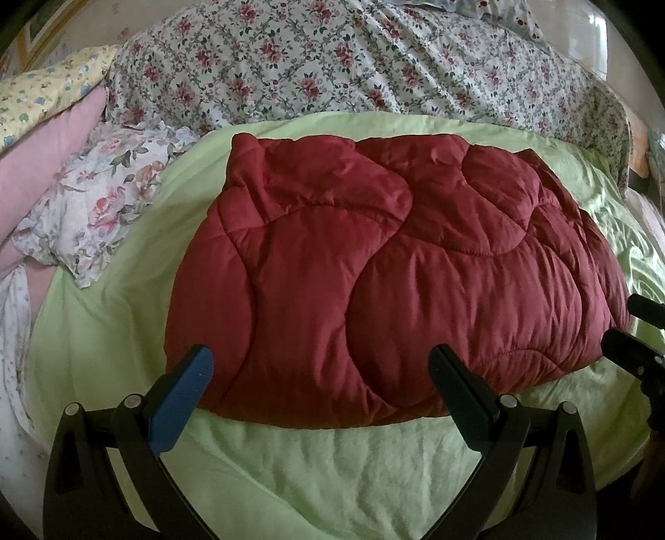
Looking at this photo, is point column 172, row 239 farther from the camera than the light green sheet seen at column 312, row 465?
yep

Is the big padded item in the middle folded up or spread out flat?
It looks folded up into a thick bundle.

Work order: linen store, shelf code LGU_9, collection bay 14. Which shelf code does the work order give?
The shelf code is LGU_9.

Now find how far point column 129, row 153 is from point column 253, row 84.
300 millimetres

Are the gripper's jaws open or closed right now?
They are open.

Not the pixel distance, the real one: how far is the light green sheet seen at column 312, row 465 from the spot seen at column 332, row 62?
628 millimetres

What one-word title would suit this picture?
Bedding

